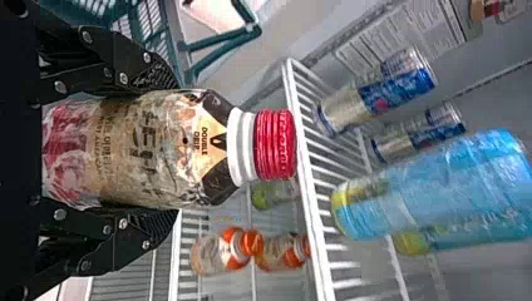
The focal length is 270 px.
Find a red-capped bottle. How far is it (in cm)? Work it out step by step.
Pixel: (285, 253)
Opposite edges: (281, 236), (283, 270)
Apparent size = √((283 − 281)² + (270 − 236)²) = 34 px
Real size ≈ 6.1 cm
Distance from the camera = focal length × real size ÷ apparent size = 270 × 6.1 ÷ 34 = 48.4 cm
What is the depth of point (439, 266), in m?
0.465
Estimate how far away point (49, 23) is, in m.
0.094
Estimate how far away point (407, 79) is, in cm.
27.6
